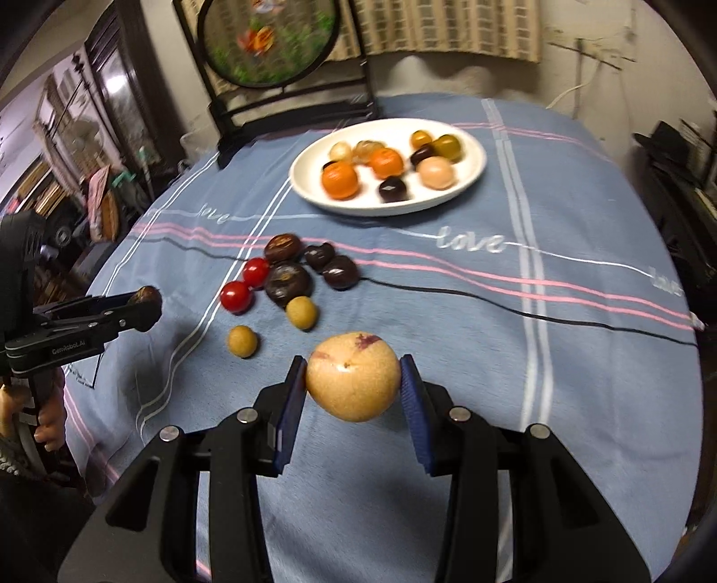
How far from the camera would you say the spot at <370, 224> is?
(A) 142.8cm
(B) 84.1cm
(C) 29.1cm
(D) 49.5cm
C
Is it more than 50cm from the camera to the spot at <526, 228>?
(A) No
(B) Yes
A
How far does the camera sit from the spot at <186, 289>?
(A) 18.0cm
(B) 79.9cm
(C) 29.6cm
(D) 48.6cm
C
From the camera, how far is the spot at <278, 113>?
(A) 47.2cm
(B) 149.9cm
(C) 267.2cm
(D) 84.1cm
A
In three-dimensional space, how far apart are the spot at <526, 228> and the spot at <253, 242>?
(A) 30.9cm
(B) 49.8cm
A
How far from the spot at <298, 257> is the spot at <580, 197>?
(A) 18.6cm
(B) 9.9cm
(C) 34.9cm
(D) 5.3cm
C
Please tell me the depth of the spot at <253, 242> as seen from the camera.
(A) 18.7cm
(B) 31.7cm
B
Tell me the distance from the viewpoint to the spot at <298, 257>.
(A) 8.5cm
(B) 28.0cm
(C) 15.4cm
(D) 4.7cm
B
